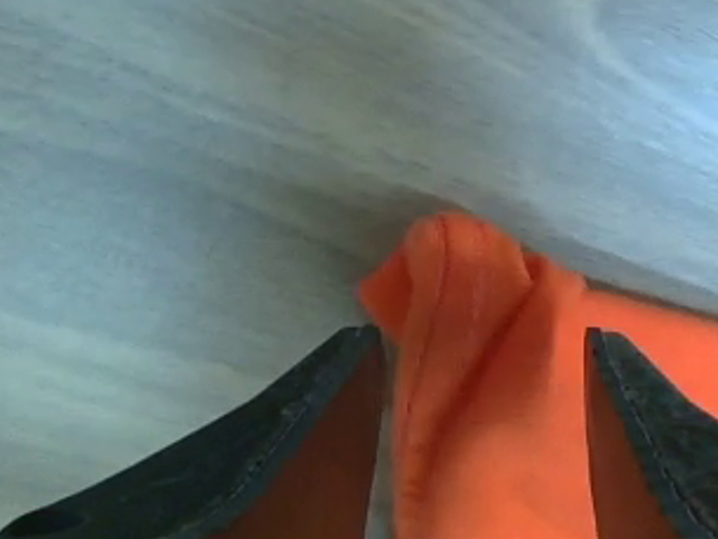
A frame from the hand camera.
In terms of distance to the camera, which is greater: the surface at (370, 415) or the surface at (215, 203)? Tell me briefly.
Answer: The surface at (215, 203), by depth.
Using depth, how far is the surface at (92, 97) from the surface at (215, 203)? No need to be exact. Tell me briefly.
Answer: ~3cm
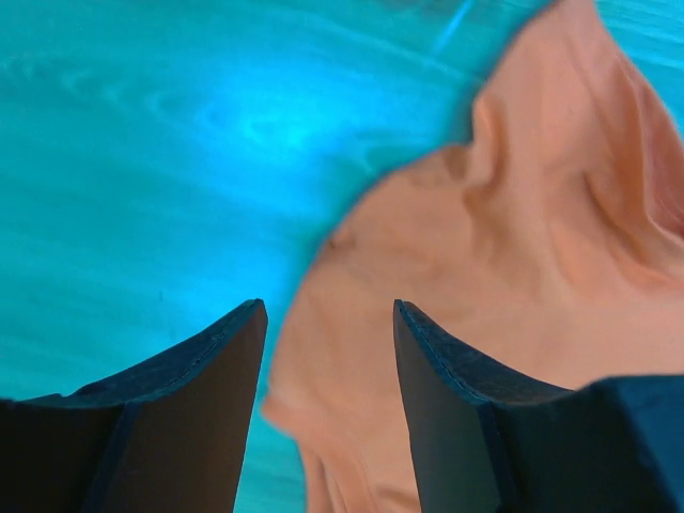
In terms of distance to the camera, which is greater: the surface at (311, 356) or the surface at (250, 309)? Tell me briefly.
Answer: The surface at (311, 356), by depth.
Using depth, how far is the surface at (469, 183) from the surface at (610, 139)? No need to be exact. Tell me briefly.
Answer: ~8cm
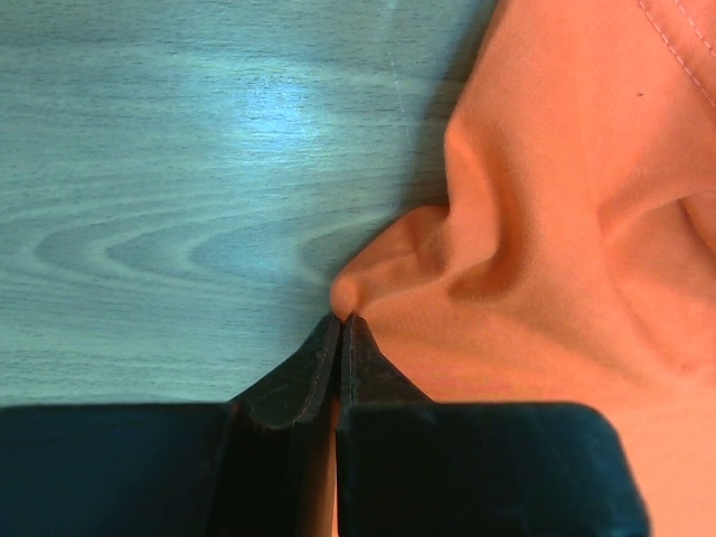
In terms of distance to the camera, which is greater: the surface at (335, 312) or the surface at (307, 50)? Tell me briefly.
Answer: The surface at (335, 312), by depth.
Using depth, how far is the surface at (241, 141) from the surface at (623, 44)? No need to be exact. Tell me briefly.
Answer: ~11cm
